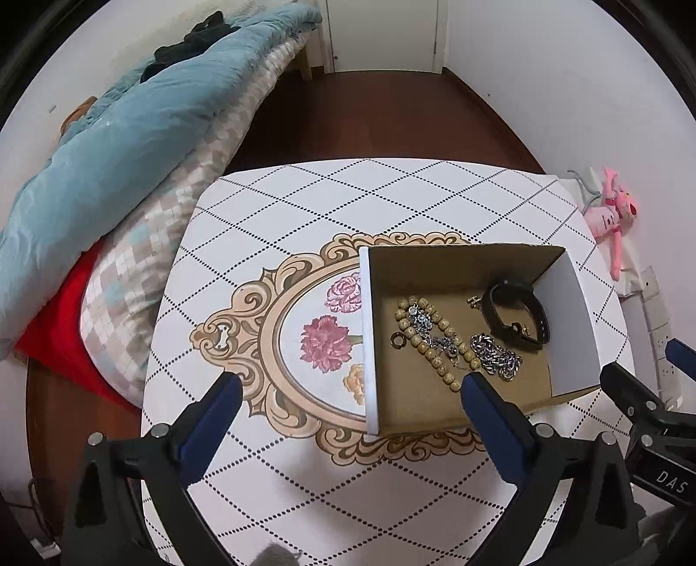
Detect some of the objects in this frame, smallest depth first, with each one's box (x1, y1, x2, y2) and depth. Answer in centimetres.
- cardboard box: [359, 243, 601, 436]; 19.5 cm
- silver chain: [470, 333, 522, 382]; 19.7 cm
- silver chain: [408, 305, 458, 366]; 21.6 cm
- beaded bracelet: [395, 296, 481, 392]; 21.7 cm
- checkered quilt: [80, 34, 308, 407]; 23.5 cm

